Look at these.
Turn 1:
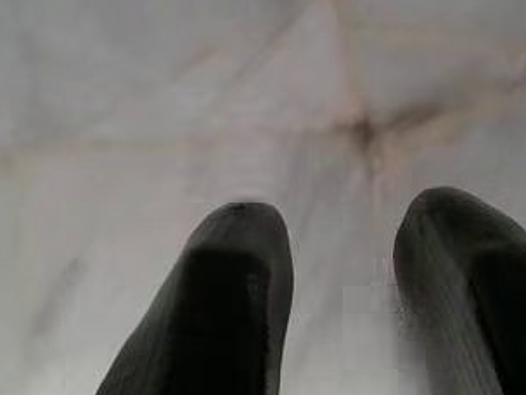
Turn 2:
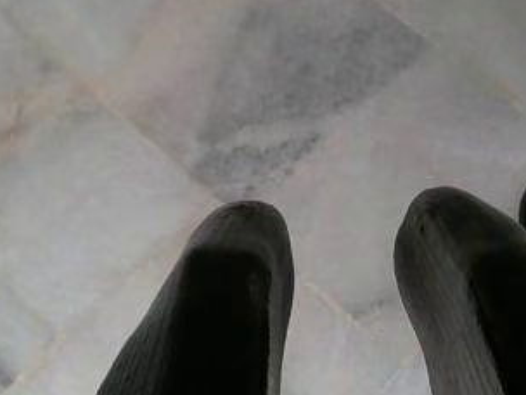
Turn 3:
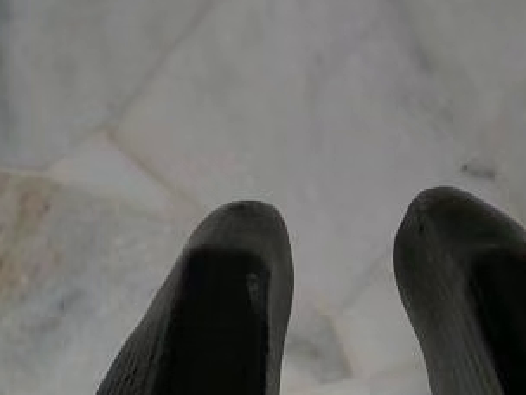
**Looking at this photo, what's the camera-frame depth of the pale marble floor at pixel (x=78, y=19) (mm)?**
828 millimetres

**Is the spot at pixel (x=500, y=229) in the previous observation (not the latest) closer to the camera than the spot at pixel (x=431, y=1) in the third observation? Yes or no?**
yes

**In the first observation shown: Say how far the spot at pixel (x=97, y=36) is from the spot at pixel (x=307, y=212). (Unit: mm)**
293 millimetres

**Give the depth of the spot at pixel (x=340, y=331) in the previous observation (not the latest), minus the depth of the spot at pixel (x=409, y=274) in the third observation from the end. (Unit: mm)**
599 millimetres

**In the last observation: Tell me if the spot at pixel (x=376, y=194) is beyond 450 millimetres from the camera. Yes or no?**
yes

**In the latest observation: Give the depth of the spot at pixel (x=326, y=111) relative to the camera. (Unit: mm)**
730 millimetres

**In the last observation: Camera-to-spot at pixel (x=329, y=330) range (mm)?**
704 millimetres

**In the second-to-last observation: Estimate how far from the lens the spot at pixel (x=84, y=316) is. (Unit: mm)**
777 millimetres

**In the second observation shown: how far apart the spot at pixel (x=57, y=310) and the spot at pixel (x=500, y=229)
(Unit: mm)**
758 millimetres

